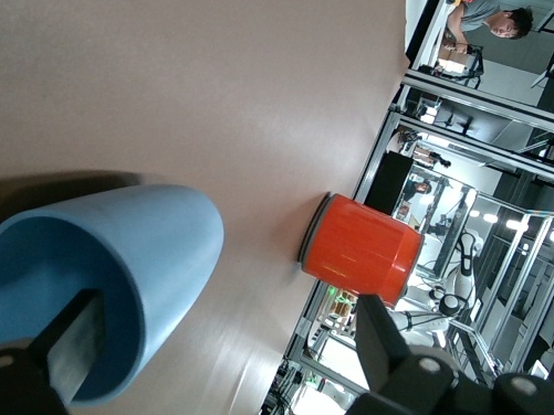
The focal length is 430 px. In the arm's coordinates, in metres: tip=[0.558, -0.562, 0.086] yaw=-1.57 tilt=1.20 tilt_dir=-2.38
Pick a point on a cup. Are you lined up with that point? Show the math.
Cup: at (138, 244)
Where the gripper would land if lowered straight down: (170, 282)
Offset right in the image ≈ 0.001 m
Offset up in the image ≈ 0.018 m
Image right, in the arm's axes = (cos(yaw), sin(yaw)) = (cos(-1.57), sin(-1.57)) = (0.001, -1.000)
Image up, in the arm's axes = (-sin(yaw), cos(yaw)) = (1.000, 0.001)
Move = offset right × image right + offset up × image up = 0.001 × (0.001, -1.000) + 0.018 × (1.000, 0.001) = (0.018, -0.001) m
Goal = tip + move = (0.558, -0.562) + (0.018, -0.001) = (0.576, -0.563) m
Distance to move = √(0.018² + (-0.001)²) = 0.018 m
Lined up (within 0.02 m)? 0.018 < 0.02, so yes
